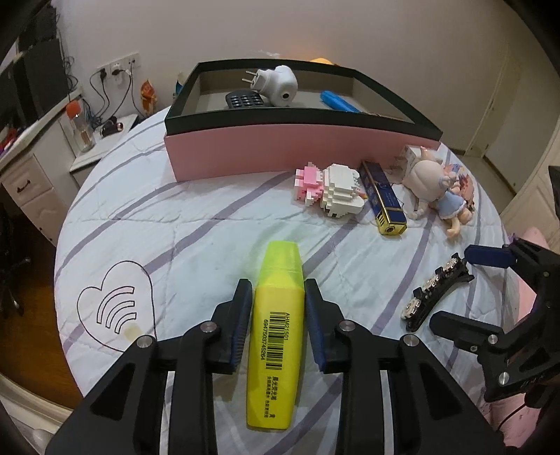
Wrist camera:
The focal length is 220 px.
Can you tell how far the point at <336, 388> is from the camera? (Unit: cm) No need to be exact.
About 9 cm from the camera.

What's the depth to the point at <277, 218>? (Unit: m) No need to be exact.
0.15 m from the camera.

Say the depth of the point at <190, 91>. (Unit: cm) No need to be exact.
Approximately 21 cm.

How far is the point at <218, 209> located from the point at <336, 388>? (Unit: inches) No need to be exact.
Estimated: 5 in.

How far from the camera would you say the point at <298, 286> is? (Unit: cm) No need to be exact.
It's about 11 cm away.

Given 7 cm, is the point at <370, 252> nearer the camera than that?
No.

